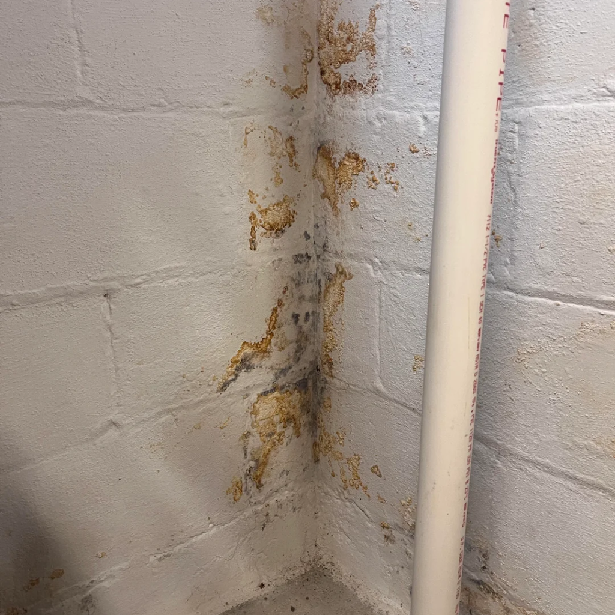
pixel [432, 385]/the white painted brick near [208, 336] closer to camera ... Pixel [432, 385].
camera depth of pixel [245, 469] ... 1.41 meters.
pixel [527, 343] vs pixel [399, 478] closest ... Pixel [527, 343].
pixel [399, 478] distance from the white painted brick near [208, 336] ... 0.37 meters.
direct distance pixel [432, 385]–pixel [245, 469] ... 0.41 meters.
